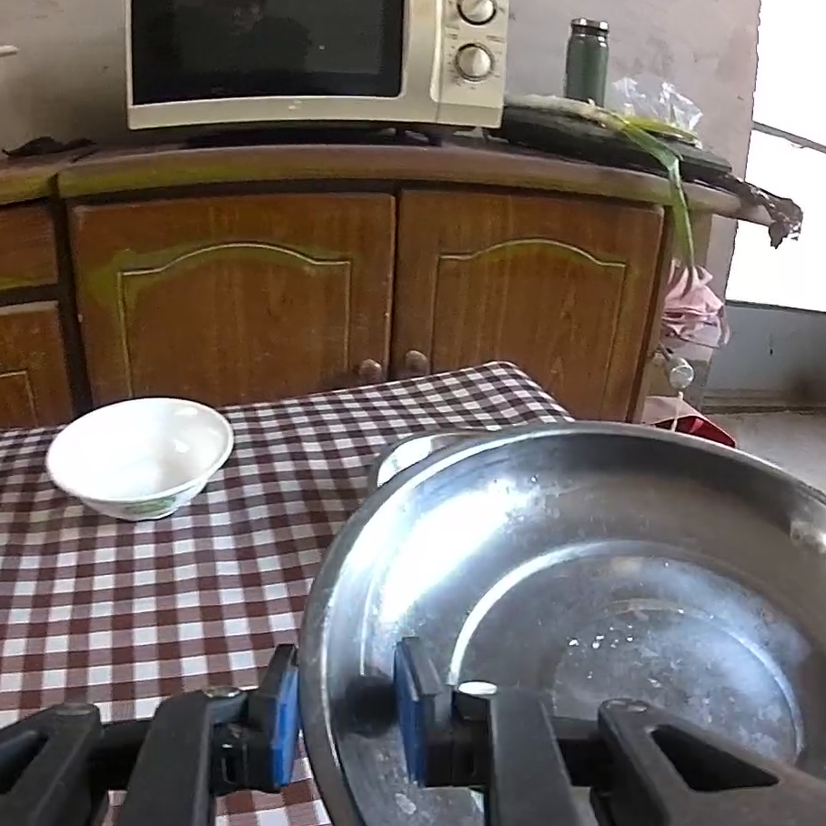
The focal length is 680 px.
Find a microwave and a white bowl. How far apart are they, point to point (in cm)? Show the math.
Microwave: at (310, 32), depth: about 65.3 cm
White bowl: at (139, 455), depth: about 56.9 cm
Offset across the image: about 52.7 cm
Depth offset = 65.3 - 56.9 = 8.4 cm
Straight-line distance = sqrt(offset across the image^2 + depth offset^2) = sqrt(52.7^2 + 8.4^2) = 53.4 cm
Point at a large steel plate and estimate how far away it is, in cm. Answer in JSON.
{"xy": [629, 578], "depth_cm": 20.1}
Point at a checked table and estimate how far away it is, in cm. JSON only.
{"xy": [10, 614], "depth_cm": 43.3}
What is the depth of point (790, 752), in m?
0.16
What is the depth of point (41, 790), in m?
0.07
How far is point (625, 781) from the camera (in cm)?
7.8
